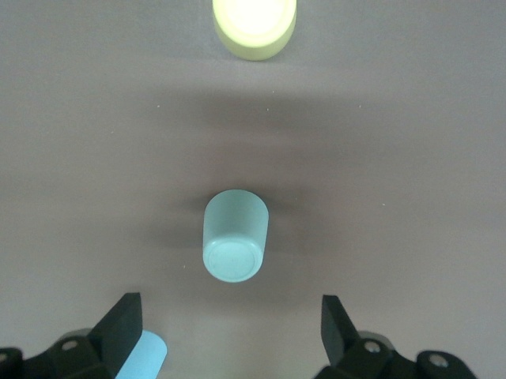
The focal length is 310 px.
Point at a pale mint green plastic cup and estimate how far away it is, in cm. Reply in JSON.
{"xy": [236, 216], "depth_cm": 30.4}
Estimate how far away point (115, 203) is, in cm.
35.4
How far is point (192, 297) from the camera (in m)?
0.410
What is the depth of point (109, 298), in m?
0.411
